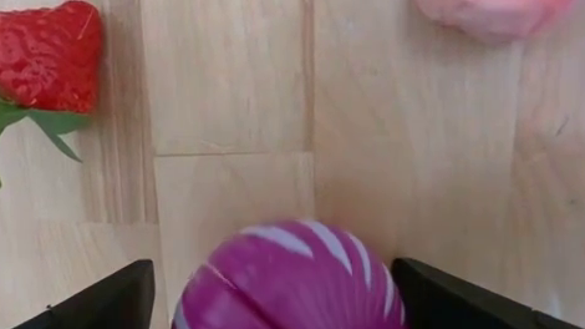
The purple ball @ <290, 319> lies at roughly 7.7 centimetres from the camera.
